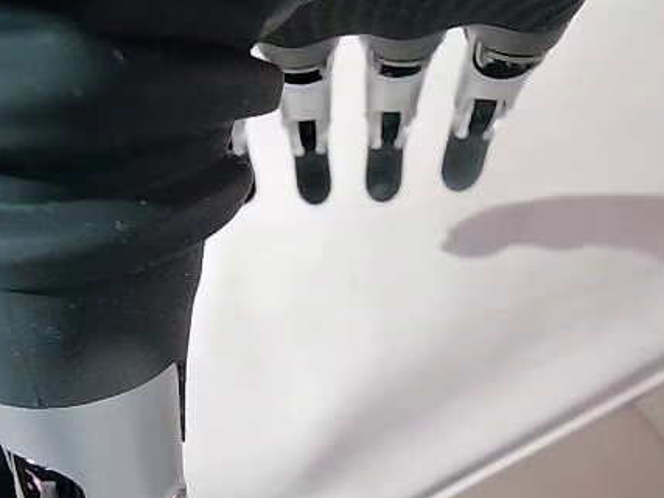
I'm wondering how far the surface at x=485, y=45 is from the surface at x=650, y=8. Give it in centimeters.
Just about 15.8 centimeters.
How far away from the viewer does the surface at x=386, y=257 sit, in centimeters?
I'd estimate 23.4 centimeters.
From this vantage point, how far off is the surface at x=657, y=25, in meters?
Roughly 0.233 meters.
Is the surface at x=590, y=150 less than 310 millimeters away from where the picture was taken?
yes
